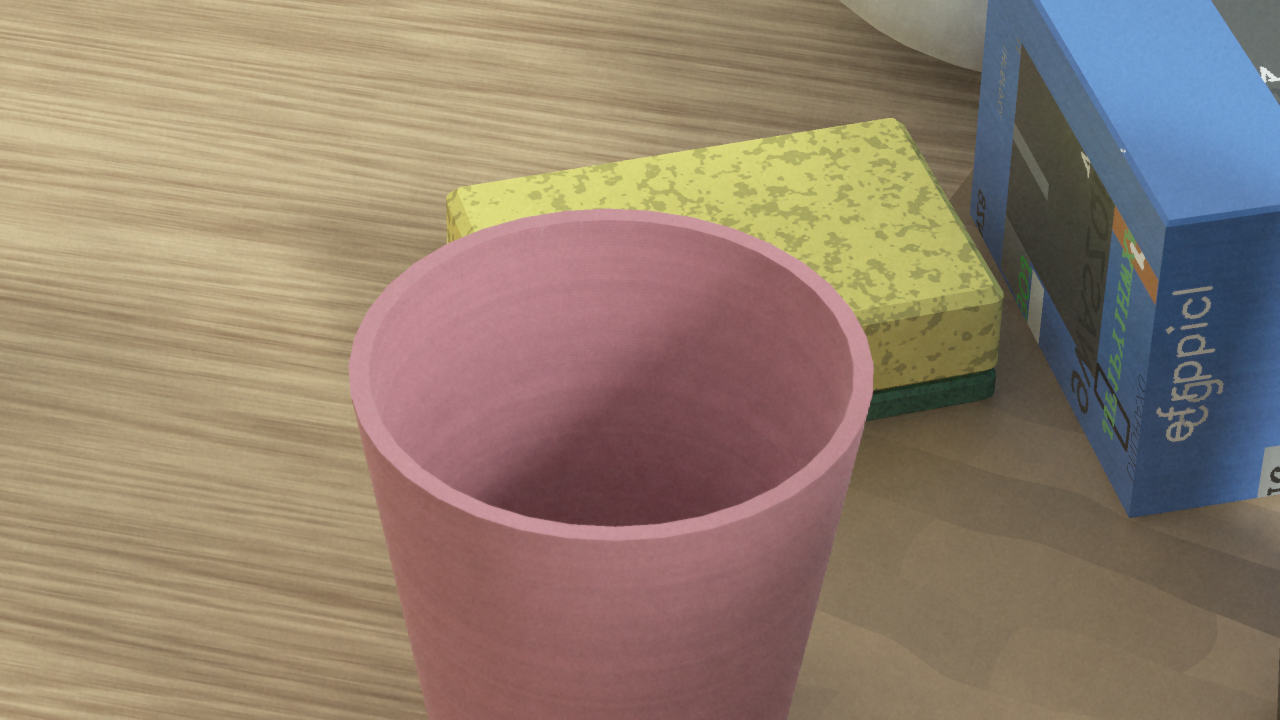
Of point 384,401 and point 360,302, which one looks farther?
point 360,302

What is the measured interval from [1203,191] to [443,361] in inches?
5.24

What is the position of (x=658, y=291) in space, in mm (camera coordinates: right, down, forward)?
(3, -11, 599)

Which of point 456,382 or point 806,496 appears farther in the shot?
point 456,382

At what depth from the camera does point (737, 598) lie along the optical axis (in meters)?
0.552

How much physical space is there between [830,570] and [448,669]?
9.9 cm

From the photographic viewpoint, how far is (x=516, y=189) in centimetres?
69.3

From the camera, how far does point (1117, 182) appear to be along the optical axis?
2.104 ft

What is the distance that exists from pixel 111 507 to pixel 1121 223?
184 mm

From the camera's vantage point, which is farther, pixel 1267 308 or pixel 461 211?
pixel 461 211

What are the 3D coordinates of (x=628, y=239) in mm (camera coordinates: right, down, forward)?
(-2, -19, 595)

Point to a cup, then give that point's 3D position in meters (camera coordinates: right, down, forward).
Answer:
[612,431], at (-0.004, 0.012, 0.613)

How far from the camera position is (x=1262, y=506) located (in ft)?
2.182

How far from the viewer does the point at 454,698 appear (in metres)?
0.578

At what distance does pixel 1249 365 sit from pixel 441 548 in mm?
166

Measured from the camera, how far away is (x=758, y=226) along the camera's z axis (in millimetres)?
685

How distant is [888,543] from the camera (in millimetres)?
656

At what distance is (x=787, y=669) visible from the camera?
1.908 feet
